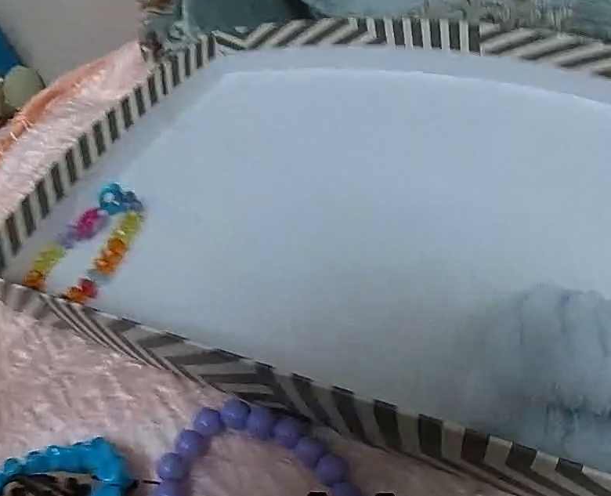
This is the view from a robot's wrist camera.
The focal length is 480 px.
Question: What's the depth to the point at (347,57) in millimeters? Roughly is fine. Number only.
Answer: 291

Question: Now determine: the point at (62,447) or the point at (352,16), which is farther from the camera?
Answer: point at (352,16)

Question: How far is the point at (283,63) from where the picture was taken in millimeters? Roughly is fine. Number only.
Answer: 314

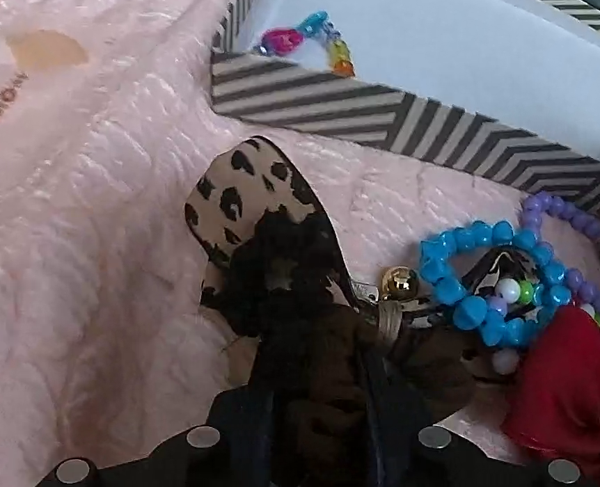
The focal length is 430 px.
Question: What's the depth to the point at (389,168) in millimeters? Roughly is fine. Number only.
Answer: 177

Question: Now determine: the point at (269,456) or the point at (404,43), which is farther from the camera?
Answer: point at (404,43)

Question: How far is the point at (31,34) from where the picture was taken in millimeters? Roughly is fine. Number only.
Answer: 208

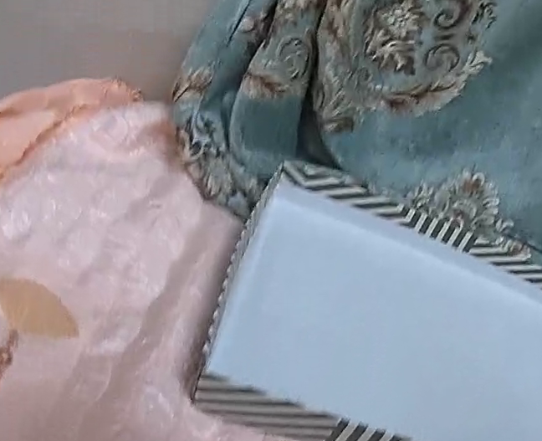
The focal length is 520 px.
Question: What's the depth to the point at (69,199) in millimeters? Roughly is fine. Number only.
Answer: 374

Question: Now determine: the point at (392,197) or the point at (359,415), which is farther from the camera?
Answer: point at (392,197)

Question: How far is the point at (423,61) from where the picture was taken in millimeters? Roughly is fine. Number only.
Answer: 458

